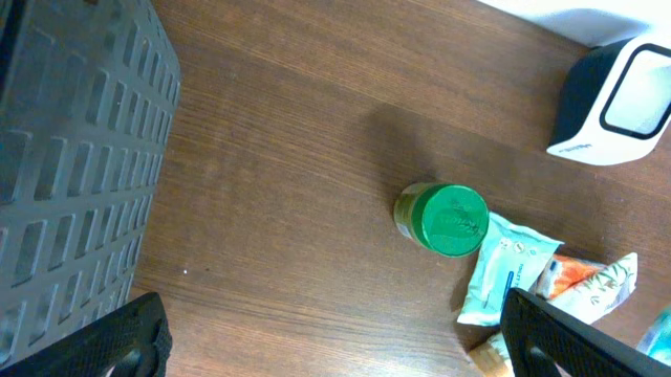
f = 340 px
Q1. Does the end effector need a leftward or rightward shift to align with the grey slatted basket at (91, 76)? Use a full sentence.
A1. The grey slatted basket at (91, 76) lies to the gripper's left.

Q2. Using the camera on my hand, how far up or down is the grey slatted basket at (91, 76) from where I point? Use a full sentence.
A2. In the tool frame, the up-or-down offset from the tool line to the grey slatted basket at (91, 76) is 50 millimetres up.

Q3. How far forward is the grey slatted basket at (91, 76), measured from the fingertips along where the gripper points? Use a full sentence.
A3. The fingertips would draw even with the grey slatted basket at (91, 76) after a forward move of 97 millimetres.

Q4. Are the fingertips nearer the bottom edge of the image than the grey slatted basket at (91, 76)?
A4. Yes.

